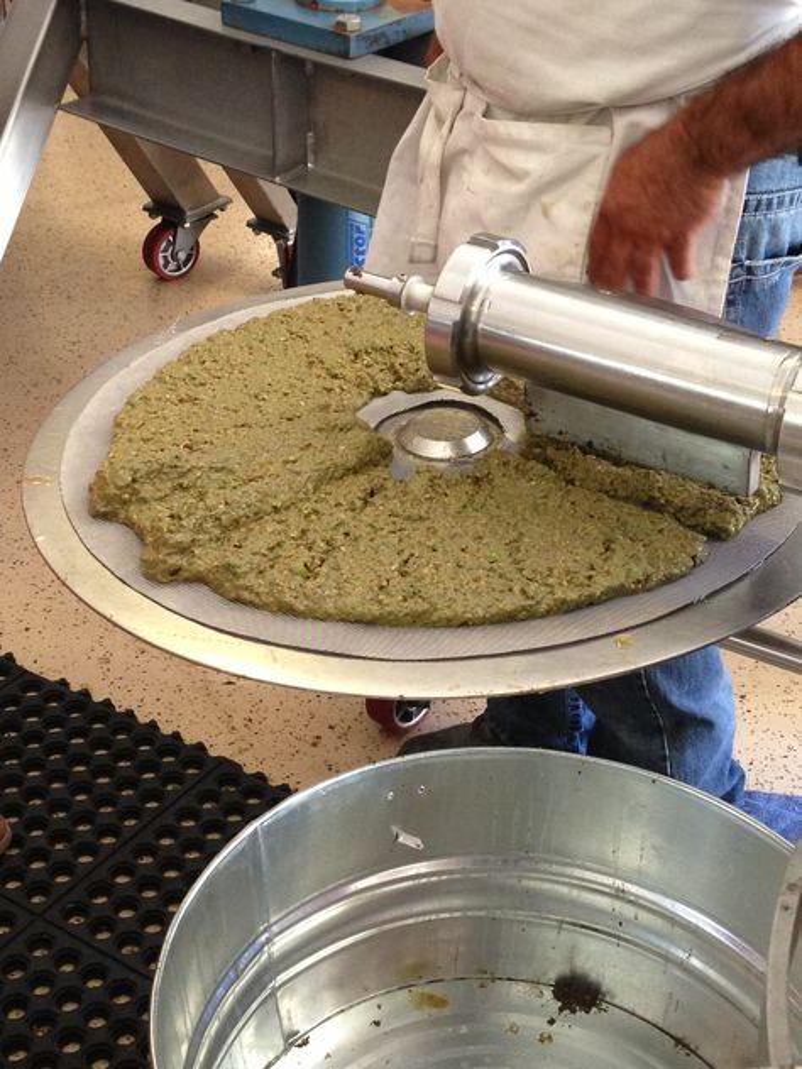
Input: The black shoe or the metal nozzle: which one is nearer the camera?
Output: the metal nozzle
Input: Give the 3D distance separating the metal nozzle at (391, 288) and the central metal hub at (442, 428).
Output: 0.21 metres
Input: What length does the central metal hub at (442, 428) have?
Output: 0.15 metres
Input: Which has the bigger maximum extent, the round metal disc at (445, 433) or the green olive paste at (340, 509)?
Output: the green olive paste
